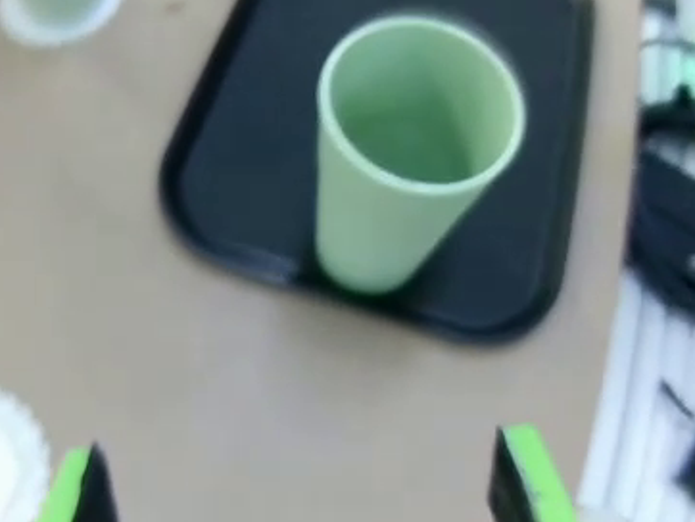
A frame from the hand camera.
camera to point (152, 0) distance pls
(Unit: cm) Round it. About 48 cm from the camera.
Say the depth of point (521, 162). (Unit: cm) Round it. 47 cm from the camera.
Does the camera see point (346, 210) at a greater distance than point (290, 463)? No.
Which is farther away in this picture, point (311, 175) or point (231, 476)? That would be point (311, 175).
